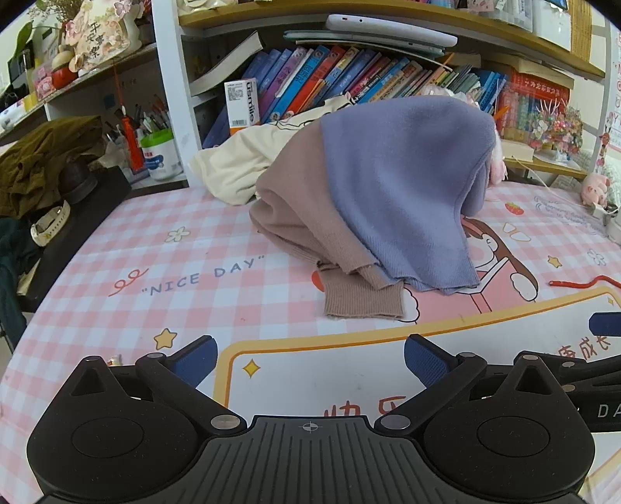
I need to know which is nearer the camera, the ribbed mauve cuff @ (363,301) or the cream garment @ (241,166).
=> ribbed mauve cuff
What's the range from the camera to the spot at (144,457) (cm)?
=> 4.2
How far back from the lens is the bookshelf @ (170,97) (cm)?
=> 39.8
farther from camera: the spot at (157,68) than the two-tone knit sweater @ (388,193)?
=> Yes
